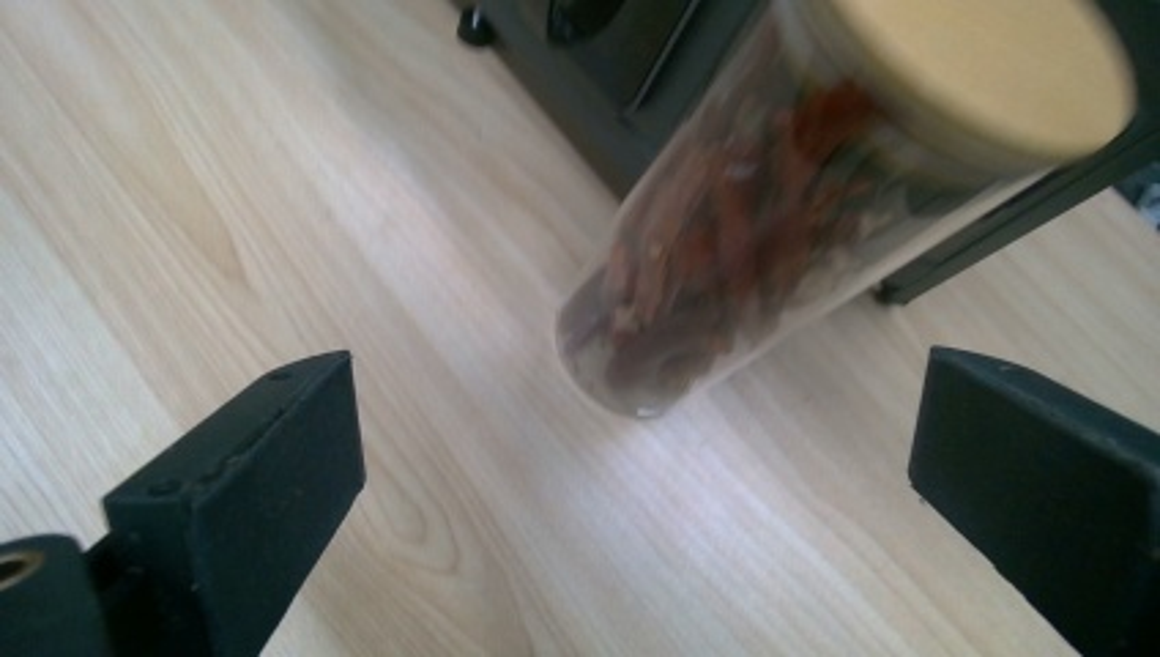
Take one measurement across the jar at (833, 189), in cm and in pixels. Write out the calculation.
True span ≈ 5.9 cm
Endpoints: (744, 42), (883, 272)
Span in the image = √((883 - 744)² + (272 - 42)²) = 269 px
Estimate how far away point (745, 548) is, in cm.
21.6
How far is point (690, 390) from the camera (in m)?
0.20
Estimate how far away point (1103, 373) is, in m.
0.32
